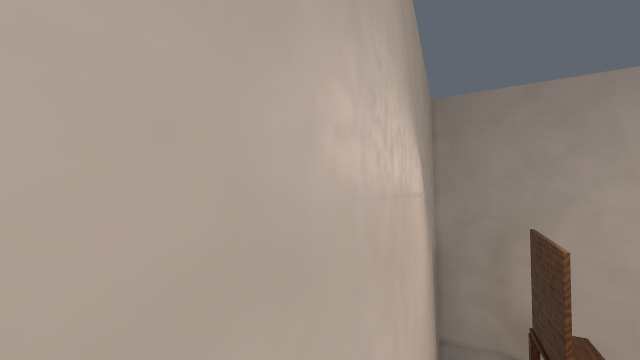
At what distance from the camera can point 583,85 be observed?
227.8 centimetres

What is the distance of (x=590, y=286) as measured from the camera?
230.8cm

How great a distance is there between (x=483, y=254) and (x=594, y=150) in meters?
1.361

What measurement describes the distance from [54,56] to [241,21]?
0.335ft

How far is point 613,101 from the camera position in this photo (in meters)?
2.196

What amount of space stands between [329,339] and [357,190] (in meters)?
0.181

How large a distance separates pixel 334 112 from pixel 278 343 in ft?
0.738

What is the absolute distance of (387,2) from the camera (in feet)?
1.961

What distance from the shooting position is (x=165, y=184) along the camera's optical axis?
10.9 cm

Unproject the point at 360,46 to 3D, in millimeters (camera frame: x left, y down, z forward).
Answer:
(-62, -206, 384)

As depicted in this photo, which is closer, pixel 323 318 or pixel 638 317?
pixel 323 318

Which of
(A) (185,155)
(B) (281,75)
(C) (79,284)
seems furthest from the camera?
(B) (281,75)

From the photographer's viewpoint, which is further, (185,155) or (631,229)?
(631,229)

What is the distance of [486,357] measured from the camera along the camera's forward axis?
8.599 feet

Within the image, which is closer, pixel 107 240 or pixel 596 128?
pixel 107 240

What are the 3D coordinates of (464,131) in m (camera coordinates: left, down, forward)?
(-1.571, -0.527, 2.709)

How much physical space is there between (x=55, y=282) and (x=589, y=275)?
3514mm

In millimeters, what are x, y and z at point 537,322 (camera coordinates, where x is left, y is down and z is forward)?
(-1680, 1101, 1925)

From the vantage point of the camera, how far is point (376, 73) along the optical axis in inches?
18.65

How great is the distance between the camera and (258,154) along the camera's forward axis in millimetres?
165

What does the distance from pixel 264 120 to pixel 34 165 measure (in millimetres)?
114

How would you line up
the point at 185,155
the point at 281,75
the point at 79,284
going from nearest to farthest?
the point at 79,284 → the point at 185,155 → the point at 281,75

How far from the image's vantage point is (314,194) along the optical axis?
23.4cm
